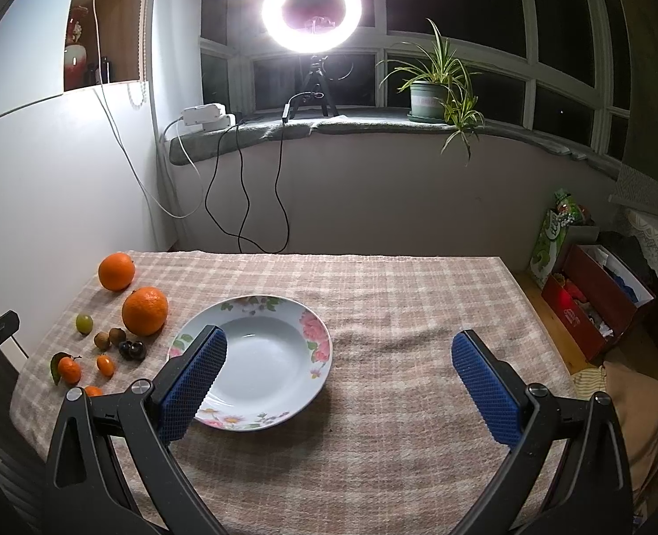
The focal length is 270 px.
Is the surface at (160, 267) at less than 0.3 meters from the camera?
no
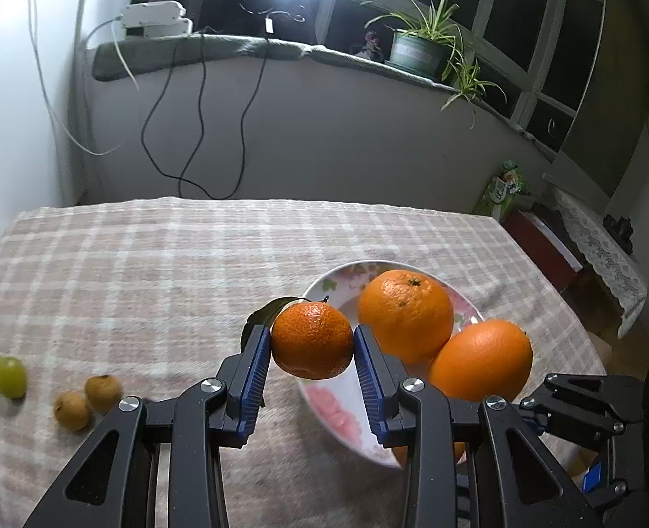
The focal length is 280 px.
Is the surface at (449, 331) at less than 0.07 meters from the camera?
no
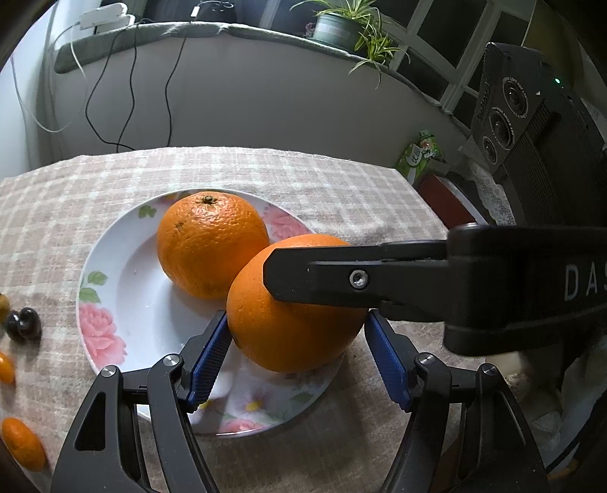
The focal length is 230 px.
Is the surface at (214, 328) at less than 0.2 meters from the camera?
yes
